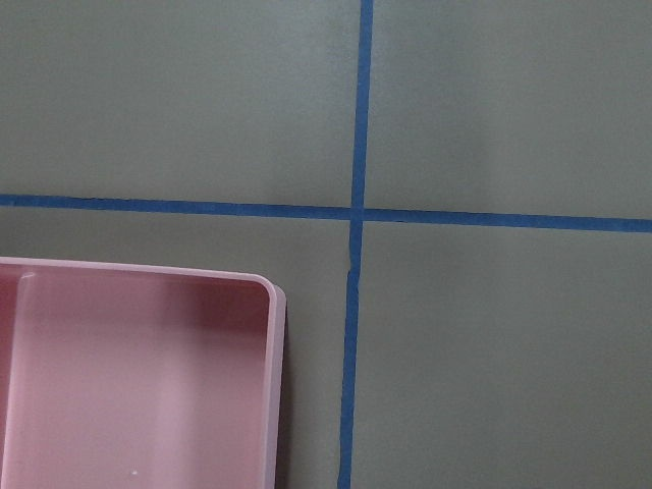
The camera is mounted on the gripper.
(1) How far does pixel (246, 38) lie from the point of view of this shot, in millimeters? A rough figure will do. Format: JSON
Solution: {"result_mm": 395}
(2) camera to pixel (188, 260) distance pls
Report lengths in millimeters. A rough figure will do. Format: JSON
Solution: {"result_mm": 387}
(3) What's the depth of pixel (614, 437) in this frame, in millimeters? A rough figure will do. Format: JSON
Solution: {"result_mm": 360}
